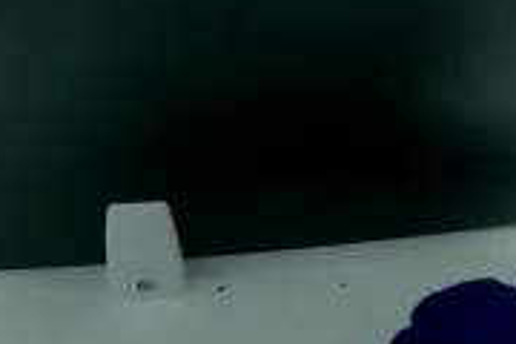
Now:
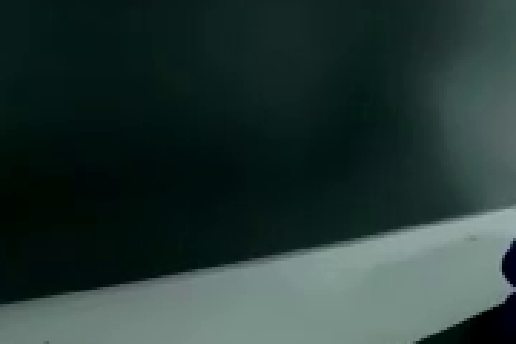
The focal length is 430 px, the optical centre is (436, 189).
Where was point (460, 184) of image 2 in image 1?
out of view
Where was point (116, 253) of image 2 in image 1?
[407, 209]
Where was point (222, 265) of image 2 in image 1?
[472, 228]
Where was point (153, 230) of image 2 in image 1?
[441, 193]
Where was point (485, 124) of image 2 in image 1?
out of view
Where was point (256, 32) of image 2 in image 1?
out of view
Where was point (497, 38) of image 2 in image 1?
out of view
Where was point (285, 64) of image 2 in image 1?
out of view
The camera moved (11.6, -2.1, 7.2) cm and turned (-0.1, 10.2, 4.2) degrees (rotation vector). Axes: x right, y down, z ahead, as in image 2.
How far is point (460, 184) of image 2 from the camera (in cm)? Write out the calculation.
Match in image 1: out of view, so can't triangulate
Depth by eye ≈ 38.2 cm
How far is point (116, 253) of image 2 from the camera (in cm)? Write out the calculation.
Match in image 1: (407, 209)
Lens distortion: too large to triangulate
Depth by eye ≈ 21.8 cm
